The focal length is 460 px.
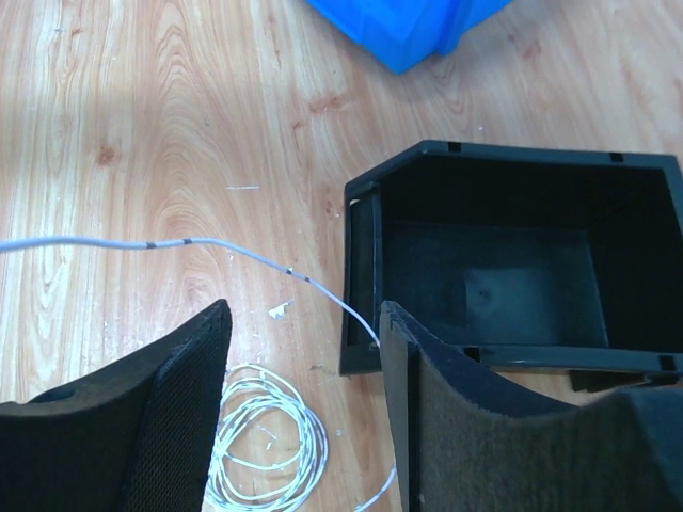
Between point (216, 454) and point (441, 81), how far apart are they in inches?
12.42

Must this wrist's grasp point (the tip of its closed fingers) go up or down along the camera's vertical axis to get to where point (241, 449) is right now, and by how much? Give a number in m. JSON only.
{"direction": "down", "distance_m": 0.091}

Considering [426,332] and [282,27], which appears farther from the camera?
[282,27]

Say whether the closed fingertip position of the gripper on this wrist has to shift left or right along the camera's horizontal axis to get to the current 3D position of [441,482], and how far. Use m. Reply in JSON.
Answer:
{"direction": "right", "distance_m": 0.028}

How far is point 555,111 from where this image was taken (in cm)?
36.5

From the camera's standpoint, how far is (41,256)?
0.294 metres

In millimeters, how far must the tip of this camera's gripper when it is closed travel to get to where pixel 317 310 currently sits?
144

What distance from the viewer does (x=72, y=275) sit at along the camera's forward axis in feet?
0.953

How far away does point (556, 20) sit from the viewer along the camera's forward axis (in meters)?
0.405

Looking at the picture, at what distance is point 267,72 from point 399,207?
16.5 cm

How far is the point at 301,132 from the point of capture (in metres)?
0.344

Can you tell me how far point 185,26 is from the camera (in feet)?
1.244

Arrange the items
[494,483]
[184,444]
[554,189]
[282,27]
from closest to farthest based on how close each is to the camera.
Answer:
[494,483] < [184,444] < [554,189] < [282,27]

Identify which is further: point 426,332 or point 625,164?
point 625,164

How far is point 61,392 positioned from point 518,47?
0.421 meters

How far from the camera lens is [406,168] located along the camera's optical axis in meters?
0.260

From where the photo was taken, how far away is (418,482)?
0.096m

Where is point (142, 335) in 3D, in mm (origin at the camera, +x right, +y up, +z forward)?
(-123, -49, 279)

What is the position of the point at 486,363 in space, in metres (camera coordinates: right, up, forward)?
(0.064, -0.048, 0.206)

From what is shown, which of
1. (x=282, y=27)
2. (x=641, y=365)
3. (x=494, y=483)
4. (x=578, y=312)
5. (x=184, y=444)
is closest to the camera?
(x=494, y=483)

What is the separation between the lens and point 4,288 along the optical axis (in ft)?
0.933

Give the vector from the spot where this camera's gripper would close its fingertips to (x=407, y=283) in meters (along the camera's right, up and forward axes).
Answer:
(0.054, 0.001, 0.151)

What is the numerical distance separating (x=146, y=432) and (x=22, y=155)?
0.331 meters

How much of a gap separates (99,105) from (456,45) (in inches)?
11.23

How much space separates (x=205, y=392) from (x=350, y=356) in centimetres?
13.5

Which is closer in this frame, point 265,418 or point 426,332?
point 426,332

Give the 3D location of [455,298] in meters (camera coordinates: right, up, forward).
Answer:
(0.073, -0.027, 0.298)
